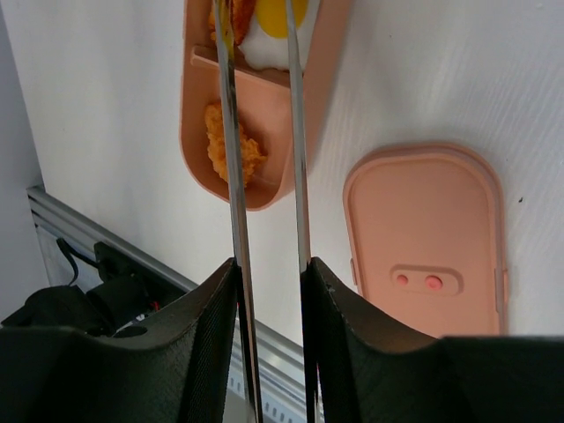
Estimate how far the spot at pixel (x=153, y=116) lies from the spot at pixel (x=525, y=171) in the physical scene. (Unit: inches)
Best guess: 12.5 inches.

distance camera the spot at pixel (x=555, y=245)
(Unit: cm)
Maybe 19.6 centimeters.

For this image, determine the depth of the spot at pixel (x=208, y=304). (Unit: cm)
Somewhere near 9.1 centimeters.

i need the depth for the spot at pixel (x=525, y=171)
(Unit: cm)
Roughly 19.2 centimeters from the viewpoint.

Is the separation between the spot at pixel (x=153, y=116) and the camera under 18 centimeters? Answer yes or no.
no

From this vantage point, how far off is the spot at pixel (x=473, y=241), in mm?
I'd estimate 213 millimeters.

